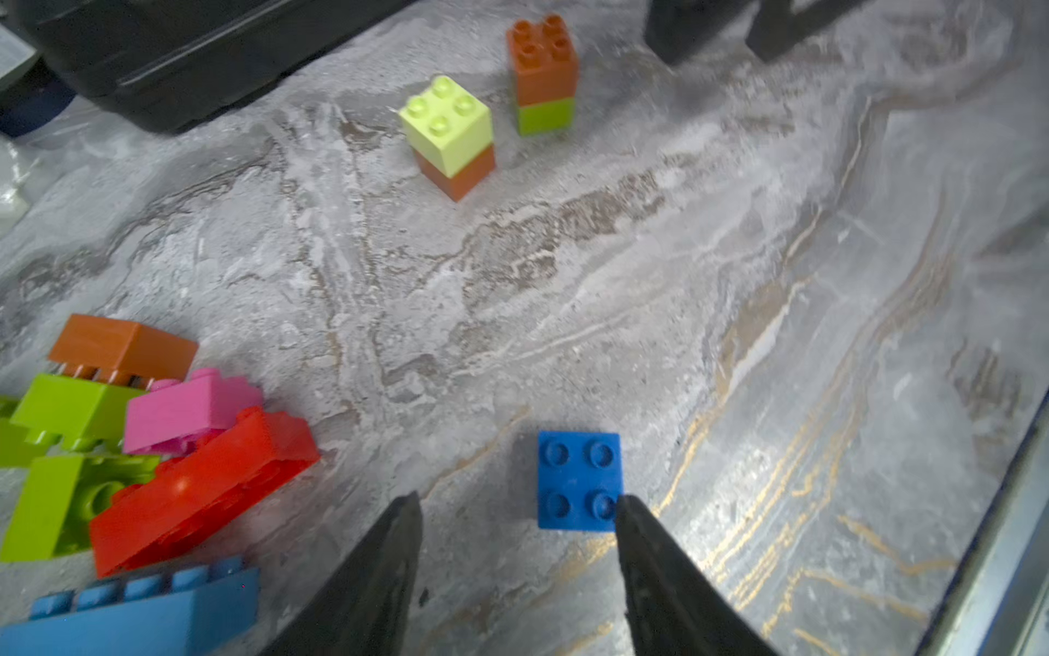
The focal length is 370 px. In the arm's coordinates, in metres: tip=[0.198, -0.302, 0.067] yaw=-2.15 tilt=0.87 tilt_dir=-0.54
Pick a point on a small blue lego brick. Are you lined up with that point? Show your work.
Small blue lego brick: pixel (579, 480)
Where the gripper would land, going straight down: (522, 502)
Error right in the picture ~ 0.022 m
Error up in the picture ~ 0.007 m
Picture right, in the arm's axes = (cos(yaw), sin(yaw)) = (cos(-2.15), sin(-2.15)) = (-0.547, -0.837)
Picture up, in the arm's axes = (-sin(yaw), cos(yaw)) = (0.837, -0.547)
Move = error right * picture right + error up * picture up = 0.022 * (-0.547, -0.837) + 0.007 * (0.837, -0.547) = (-0.006, -0.022) m
New position = tip + move = (0.198, -0.302) + (-0.006, -0.022) = (0.192, -0.324) m
Length of the move = sqrt((-0.006)**2 + (-0.022)**2) = 0.023 m
Lined up (within 0.02 m)? 0.023 >= 0.02, so no
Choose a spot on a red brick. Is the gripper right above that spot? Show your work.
Red brick: pixel (198, 488)
Where the gripper would land, going straight down: (522, 502)
Error right in the picture ~ -0.113 m
Error up in the picture ~ 0.005 m
Picture right, in the arm's axes = (cos(yaw), sin(yaw)) = (cos(-2.15), sin(-2.15)) = (-0.547, -0.837)
Picture up, in the arm's axes = (-sin(yaw), cos(yaw)) = (0.837, -0.547)
Move = error right * picture right + error up * picture up = -0.113 * (-0.547, -0.837) + 0.005 * (0.837, -0.547) = (0.066, 0.092) m
New position = tip + move = (0.198, -0.302) + (0.066, 0.092) = (0.264, -0.210) m
Length of the move = sqrt(0.066**2 + 0.092**2) = 0.113 m
Lined up (within 0.02 m)? 0.113 >= 0.02, so no
